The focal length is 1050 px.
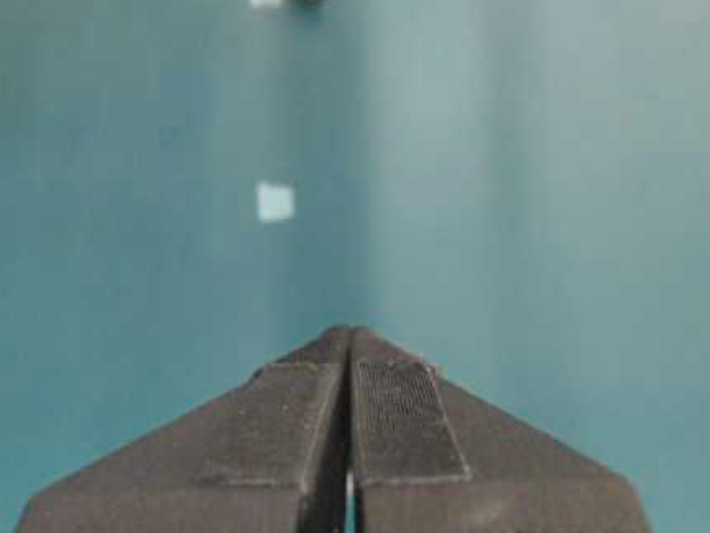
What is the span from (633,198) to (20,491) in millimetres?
231

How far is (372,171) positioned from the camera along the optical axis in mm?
375

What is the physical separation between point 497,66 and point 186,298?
144 millimetres

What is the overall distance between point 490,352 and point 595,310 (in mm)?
40

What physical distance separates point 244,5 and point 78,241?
0.362ft

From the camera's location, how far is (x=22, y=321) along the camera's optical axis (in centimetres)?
34.9

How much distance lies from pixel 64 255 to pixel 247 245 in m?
0.062

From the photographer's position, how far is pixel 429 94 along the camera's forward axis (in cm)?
38.7

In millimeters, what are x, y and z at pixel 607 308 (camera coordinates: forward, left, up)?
(360, -87, -14)

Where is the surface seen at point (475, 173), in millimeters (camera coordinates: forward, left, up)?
(377, -43, 33)

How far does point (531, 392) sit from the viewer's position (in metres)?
0.348

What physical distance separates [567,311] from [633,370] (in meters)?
0.030

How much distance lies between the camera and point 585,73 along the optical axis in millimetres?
393

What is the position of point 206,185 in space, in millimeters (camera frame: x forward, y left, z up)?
(371, 52, 29)

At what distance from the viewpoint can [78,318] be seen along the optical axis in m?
0.351

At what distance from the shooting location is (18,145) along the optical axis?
1.222ft

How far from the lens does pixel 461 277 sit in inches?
14.26

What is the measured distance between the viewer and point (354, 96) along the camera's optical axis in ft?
1.266
